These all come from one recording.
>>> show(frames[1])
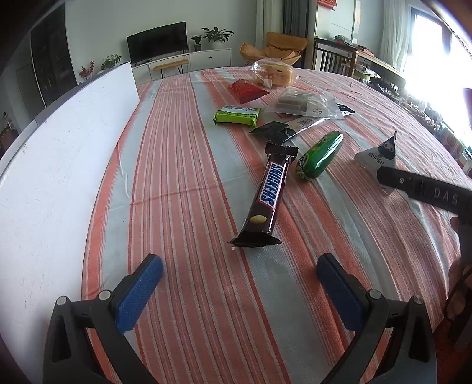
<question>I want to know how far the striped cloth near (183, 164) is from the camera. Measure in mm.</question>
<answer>The striped cloth near (183, 164) sits about 169 mm away.</answer>
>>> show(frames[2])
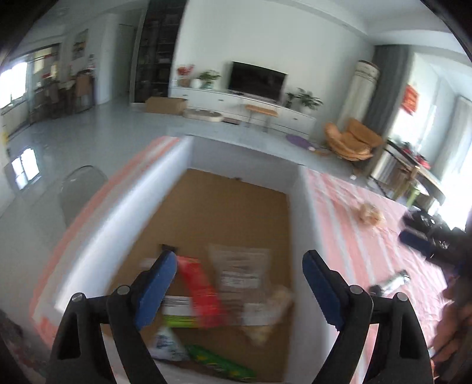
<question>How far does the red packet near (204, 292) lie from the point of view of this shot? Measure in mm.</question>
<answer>The camera is 224 mm from the red packet near (204, 292).</answer>
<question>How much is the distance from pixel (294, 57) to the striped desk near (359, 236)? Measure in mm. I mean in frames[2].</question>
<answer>Straight line: 3020 mm.</answer>
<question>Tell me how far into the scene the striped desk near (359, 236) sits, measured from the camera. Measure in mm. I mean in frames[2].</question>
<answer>Looks like 442 mm.</answer>
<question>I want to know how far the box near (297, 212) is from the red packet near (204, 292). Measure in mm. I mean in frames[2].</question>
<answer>Roughly 268 mm.</answer>
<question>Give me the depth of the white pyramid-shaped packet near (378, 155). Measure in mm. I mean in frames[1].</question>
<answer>144 mm from the camera.</answer>
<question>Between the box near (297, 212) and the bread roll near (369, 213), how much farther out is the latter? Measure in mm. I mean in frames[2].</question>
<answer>The bread roll near (369, 213) sits 76 mm further back.</answer>
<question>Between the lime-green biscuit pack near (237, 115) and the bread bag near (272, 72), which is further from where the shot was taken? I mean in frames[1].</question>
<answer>The bread bag is farther.</answer>
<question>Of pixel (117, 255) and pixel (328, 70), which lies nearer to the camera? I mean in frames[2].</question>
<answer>Closer: pixel (117, 255)</answer>
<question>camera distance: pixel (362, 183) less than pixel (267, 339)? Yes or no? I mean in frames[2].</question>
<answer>No.</answer>
